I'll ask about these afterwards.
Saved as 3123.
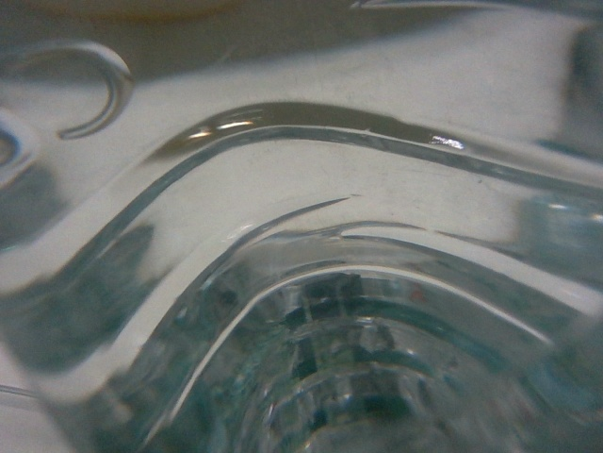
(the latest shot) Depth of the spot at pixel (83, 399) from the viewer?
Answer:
about 0.145 m
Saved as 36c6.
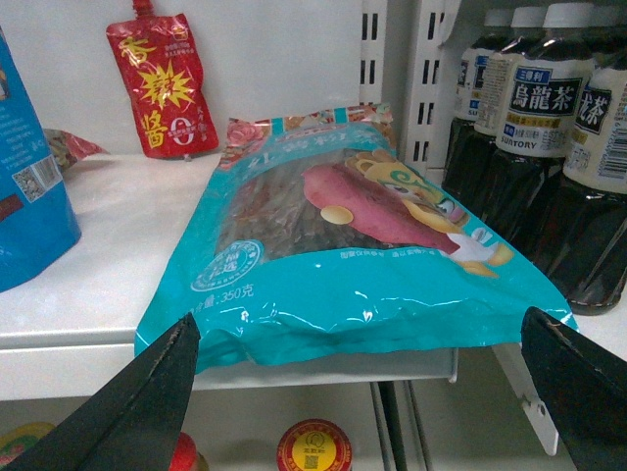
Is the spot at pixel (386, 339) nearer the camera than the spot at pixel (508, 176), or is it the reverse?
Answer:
the spot at pixel (386, 339)
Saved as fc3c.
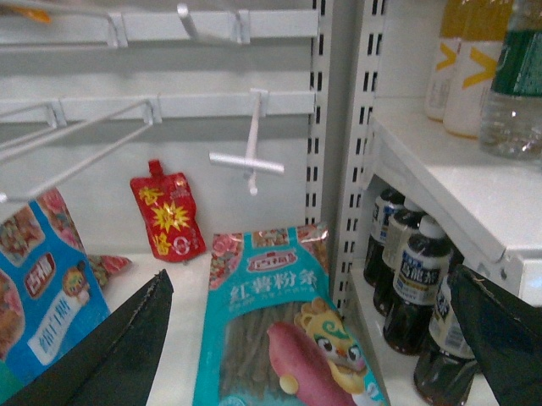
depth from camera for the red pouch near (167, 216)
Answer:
about 0.555 m
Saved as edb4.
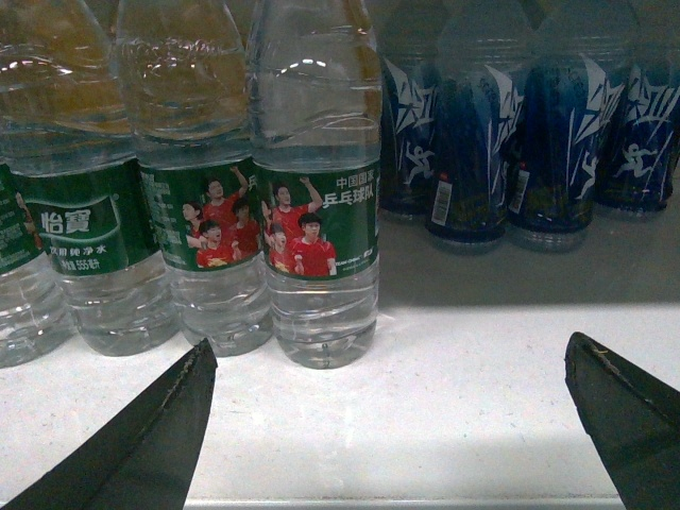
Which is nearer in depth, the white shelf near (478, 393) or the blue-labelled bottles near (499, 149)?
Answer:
the white shelf
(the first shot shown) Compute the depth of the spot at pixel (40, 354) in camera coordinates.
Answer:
about 0.149 m
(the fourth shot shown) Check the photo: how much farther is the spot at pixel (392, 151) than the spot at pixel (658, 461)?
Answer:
about 0.311 m
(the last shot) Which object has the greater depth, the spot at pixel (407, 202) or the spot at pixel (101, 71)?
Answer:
the spot at pixel (407, 202)
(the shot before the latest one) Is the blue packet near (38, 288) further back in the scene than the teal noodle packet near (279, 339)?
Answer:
no
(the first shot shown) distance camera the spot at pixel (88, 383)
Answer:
about 0.149 m
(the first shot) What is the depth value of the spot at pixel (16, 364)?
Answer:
about 0.141 m
